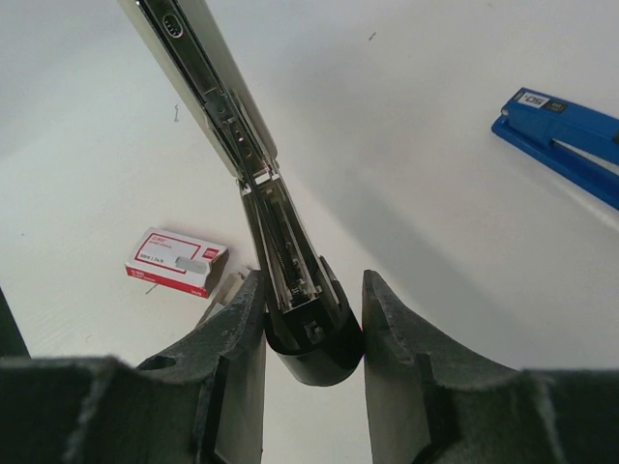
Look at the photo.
Distance of the spot at pixel <249, 64> relative to the spot at pixel <211, 265>?
(a) 111mm (b) 226mm (c) 461mm
(b) 226mm
Distance of the spot at pixel <593, 416> relative to the spot at pixel <315, 68>?
(a) 768mm (b) 1416mm (c) 225mm (d) 416mm
(d) 416mm
Distance of the spot at pixel <157, 68> relative to the spot at pixel <41, 249>?
(a) 212mm (b) 614mm (c) 1044mm (d) 361mm
(a) 212mm
What depth would a depth sensor at the camera report for the spot at pixel <315, 68>?
(a) 408mm (b) 89mm (c) 190mm (d) 42mm
(a) 408mm
Find the depth of the spot at pixel <211, 265>.
(a) 141mm (b) 302mm
(b) 302mm
I need to know which is nearer the camera, the spot at pixel <48, 94> or the spot at pixel <593, 416>.
(a) the spot at pixel <593, 416> (b) the spot at pixel <48, 94>
(a) the spot at pixel <593, 416>
